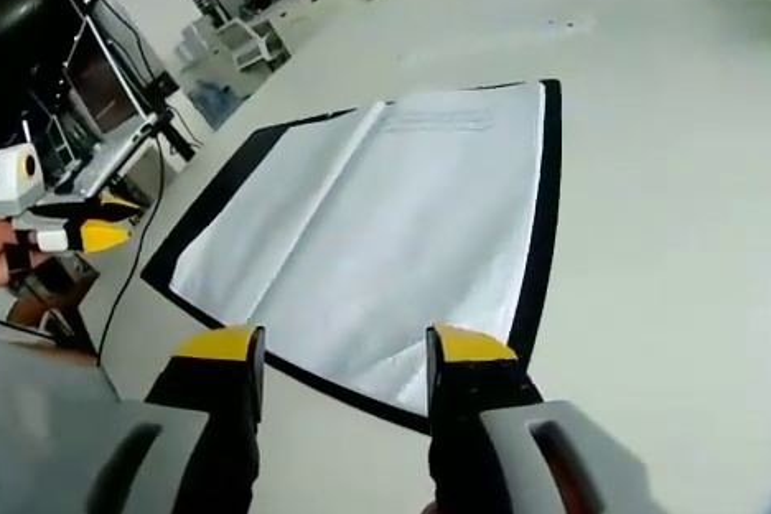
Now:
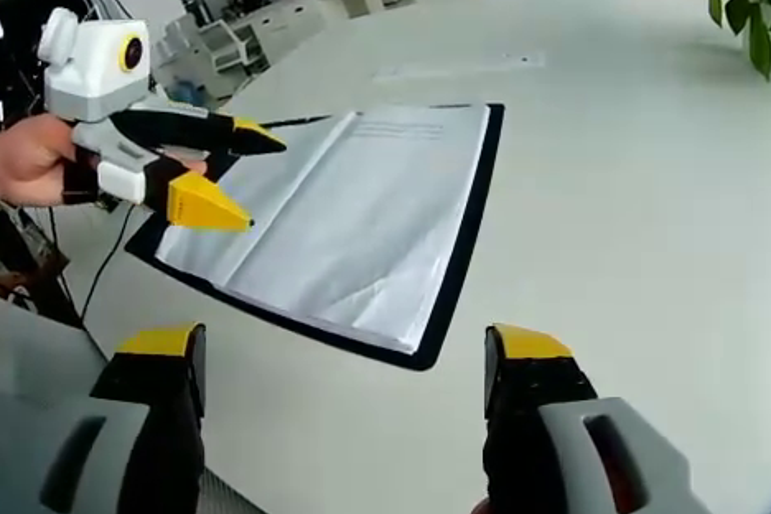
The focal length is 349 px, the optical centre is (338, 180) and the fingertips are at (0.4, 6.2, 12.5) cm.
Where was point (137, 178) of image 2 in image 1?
[63, 235]
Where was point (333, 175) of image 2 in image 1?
[367, 179]
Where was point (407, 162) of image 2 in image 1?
[453, 156]
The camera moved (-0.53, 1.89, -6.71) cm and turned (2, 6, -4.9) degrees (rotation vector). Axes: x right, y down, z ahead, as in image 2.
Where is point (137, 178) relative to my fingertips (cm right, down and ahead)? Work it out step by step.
Same point in image 1: (63, 235)
Lens distortion: too large to triangulate
Estimated depth ≈ 17.0 cm
Right of the camera ≈ -11.1 cm
Down from the camera ≈ -0.1 cm
From the fingertips = (right, down, depth) - fingertips = (-11.1, -0.1, 17.0) - (0.4, 6.2, 12.5) = (-11.5, -6.3, 4.5) cm
Would closing now pinch that exact spot? no
